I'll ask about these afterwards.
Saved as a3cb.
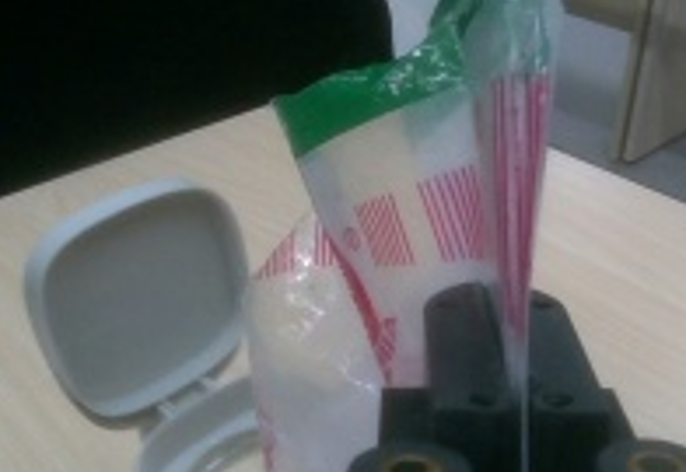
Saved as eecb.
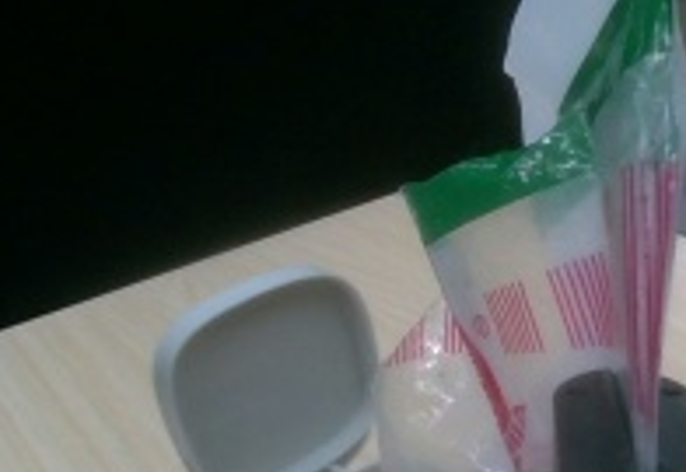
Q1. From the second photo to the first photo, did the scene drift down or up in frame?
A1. Up.

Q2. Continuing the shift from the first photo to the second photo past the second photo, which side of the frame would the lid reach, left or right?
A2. Right.

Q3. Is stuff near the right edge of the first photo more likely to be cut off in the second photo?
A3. Yes.

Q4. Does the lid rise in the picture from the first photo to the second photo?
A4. No.

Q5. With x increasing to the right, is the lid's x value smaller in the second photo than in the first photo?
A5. No.

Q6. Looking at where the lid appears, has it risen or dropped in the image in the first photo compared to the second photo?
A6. Risen.

